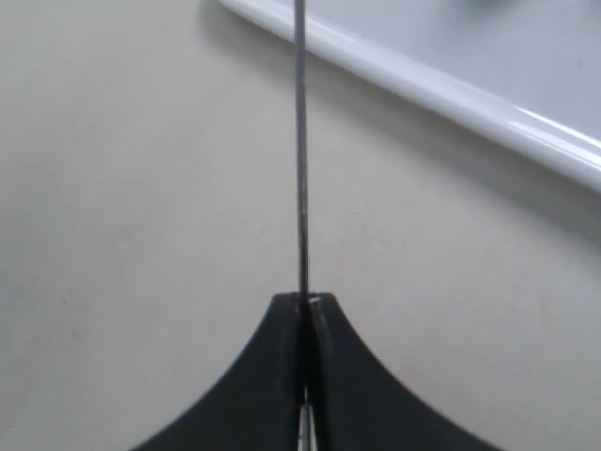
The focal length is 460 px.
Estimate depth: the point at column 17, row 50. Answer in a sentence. Its depth is about 29.3cm.
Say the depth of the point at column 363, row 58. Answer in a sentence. That's 19.5cm.
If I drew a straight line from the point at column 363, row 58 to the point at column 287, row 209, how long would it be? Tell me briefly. Just about 7.1cm.
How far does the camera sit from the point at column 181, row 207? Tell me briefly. Estimated at 21.1cm.
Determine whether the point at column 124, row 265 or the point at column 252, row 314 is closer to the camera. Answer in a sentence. It looks like the point at column 252, row 314 is nearer.
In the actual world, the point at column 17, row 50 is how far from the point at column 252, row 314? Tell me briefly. Best guess: 23.8cm.
